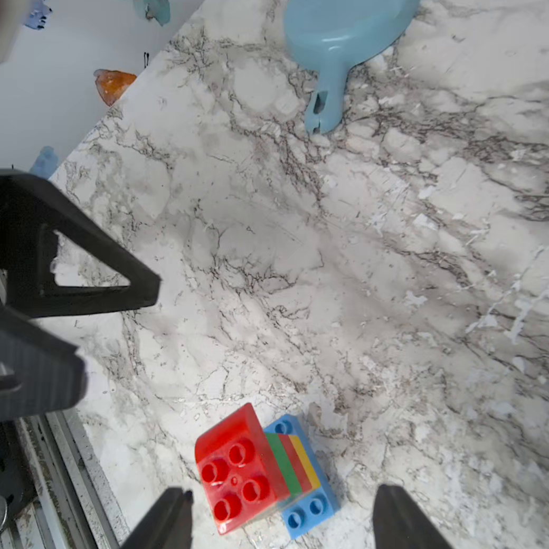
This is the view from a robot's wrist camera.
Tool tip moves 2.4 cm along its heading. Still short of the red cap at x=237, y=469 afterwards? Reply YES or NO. YES
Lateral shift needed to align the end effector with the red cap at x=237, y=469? left by 2 cm
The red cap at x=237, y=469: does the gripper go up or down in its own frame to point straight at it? down
